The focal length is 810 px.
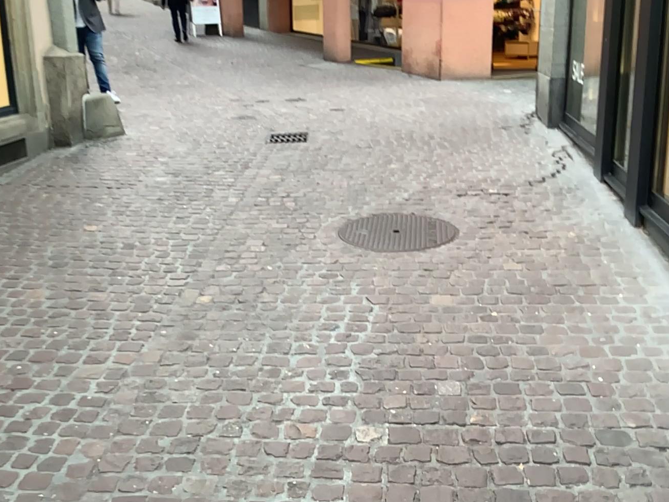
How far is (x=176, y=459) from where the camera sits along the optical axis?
2.65 m

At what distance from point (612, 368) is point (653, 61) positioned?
2.07 meters

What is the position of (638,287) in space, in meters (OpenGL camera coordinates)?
(1.39, -0.17, -3.82)

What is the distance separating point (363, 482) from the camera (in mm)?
2512

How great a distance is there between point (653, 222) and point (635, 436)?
6.91 ft

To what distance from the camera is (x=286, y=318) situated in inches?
145

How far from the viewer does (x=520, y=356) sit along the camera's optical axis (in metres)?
3.23

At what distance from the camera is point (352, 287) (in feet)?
13.1

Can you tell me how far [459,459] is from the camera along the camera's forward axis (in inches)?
102

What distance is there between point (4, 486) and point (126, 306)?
1.40 meters

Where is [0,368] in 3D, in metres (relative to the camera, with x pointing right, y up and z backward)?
(-1.37, -0.48, -3.25)

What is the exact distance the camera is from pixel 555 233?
4.61 m

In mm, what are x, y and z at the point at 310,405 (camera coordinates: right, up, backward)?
(-90, -561, -2948)

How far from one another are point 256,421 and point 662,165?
109 inches

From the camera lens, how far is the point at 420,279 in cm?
405

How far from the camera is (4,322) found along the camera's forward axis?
12.0ft
